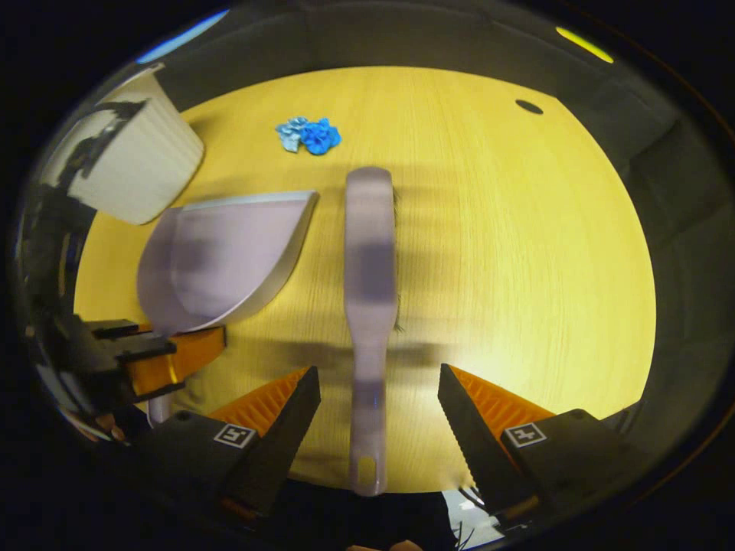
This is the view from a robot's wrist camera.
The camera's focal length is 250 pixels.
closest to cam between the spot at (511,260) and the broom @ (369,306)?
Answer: broom @ (369,306)
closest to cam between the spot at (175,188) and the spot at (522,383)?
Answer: spot at (522,383)
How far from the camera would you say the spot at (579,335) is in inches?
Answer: 6.8
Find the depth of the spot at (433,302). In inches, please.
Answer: 7.6
